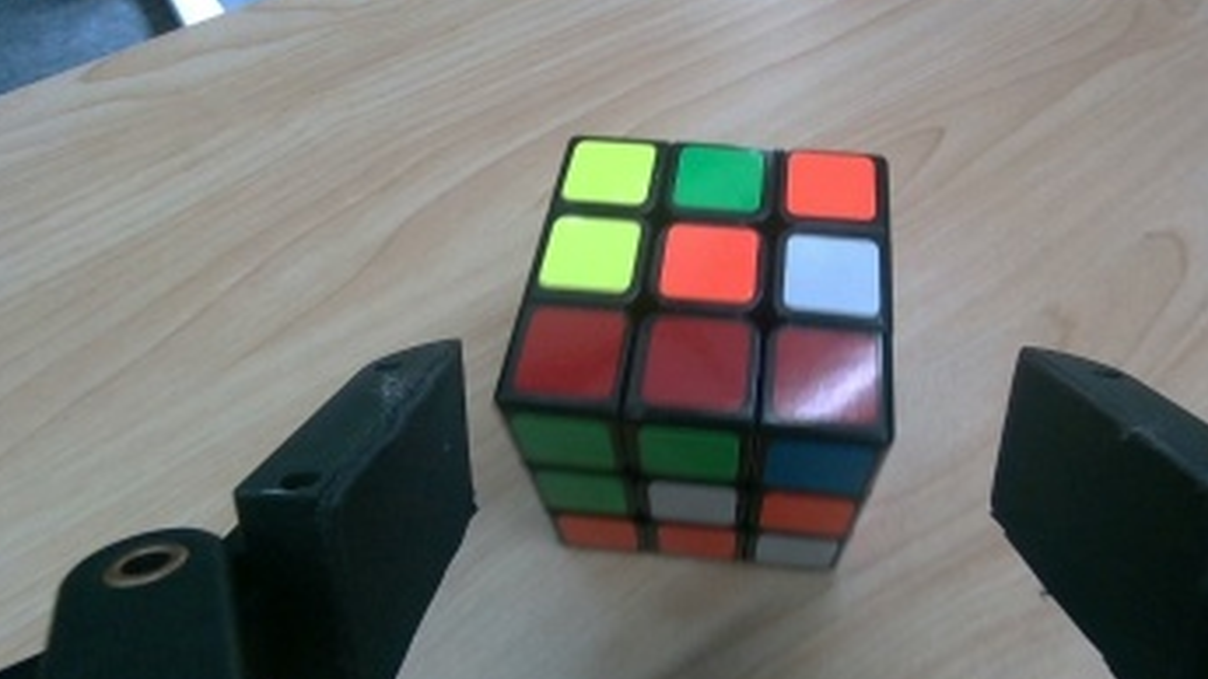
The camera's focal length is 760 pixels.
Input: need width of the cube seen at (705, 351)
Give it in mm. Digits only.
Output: 54
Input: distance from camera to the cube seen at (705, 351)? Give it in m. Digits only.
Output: 0.109
